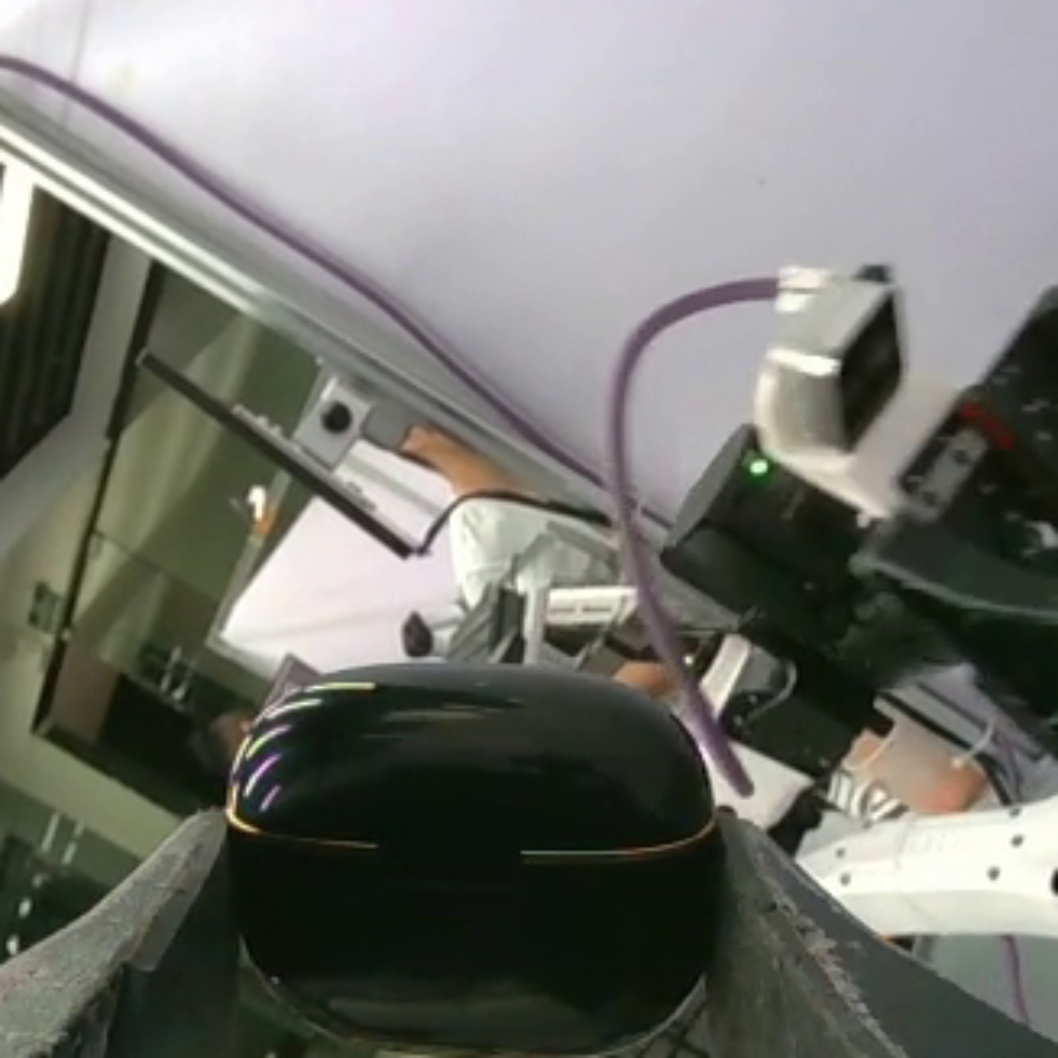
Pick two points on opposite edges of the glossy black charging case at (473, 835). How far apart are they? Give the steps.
Physical size ≈ 4.1 cm
Edge pixels: (473, 664), (473, 1053)
Size in pixels = 1053 − 664 = 389 px
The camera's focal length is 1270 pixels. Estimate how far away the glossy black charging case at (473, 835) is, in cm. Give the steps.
Depth = focal length × physical size ÷ size in pixels = 1270 × 4.1 ÷ 389 = 13.4 cm
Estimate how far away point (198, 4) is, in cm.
77.2
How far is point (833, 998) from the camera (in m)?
0.094
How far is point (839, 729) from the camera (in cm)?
51.3
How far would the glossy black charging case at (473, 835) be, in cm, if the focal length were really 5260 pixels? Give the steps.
Depth = focal length × physical size ÷ size in pixels = 5260 × 4.1 ÷ 389 = 55.4 cm
